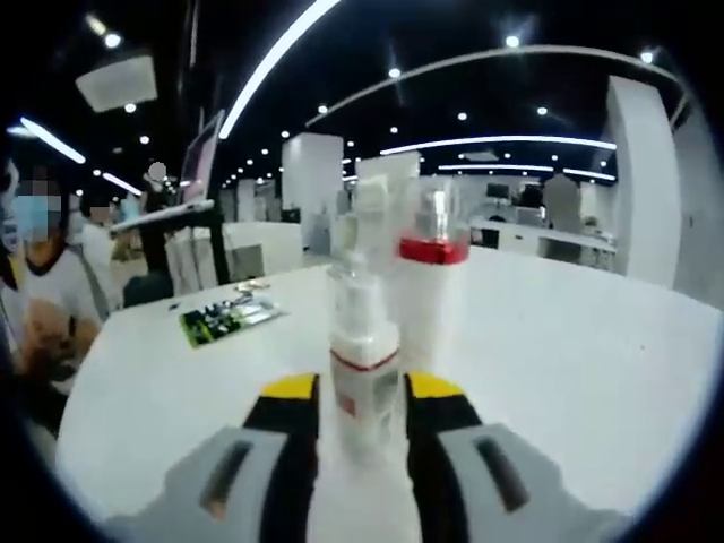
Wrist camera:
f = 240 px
Pixel (517, 108) to pixel (462, 87), how far (centimetres)? Number only.
Answer:
101
Tell me how far into the scene pixel (517, 108) sits, measured from the camera. Give it in centimetres. Number only.
Answer:
246
Let me check the distance from pixel (425, 106) to pixel (536, 224). Give it in centimetres. Number only.
Answer:
262
Which is at less depth: pixel (433, 333) or pixel (536, 224)?
Answer:
pixel (433, 333)
I want to know how far pixel (433, 333) is from pixel (442, 118). Give it in centimetres. Number only.
Answer:
465
i need the depth for pixel (425, 106)
Give it in centimetres. Number only.
Answer:
324
